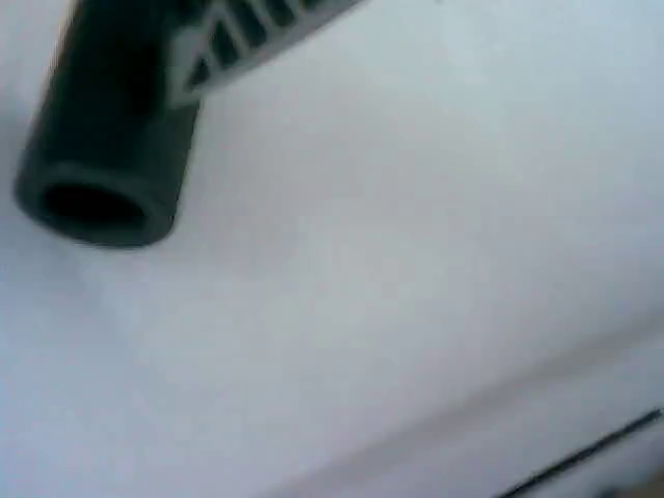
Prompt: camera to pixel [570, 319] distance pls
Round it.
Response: Close to 16 cm.

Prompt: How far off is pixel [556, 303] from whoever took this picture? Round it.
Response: Looks like 16 cm.

